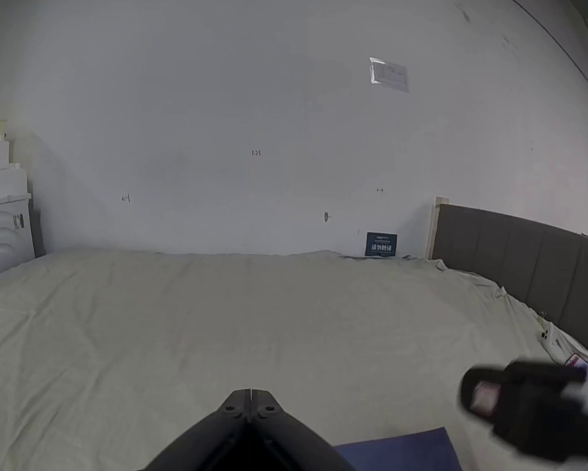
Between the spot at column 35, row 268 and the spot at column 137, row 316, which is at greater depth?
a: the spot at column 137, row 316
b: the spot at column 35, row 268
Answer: b
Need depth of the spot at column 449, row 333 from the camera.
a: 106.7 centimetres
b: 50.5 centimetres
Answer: b
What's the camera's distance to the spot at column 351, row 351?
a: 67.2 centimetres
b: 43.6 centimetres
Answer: b
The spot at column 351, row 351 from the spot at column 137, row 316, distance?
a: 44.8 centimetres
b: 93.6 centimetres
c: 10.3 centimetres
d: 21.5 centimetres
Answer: a
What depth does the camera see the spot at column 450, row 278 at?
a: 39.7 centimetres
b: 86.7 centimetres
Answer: b
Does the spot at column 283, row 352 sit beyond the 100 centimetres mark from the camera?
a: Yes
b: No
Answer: b
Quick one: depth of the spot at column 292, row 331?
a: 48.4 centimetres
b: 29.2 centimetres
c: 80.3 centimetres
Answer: a
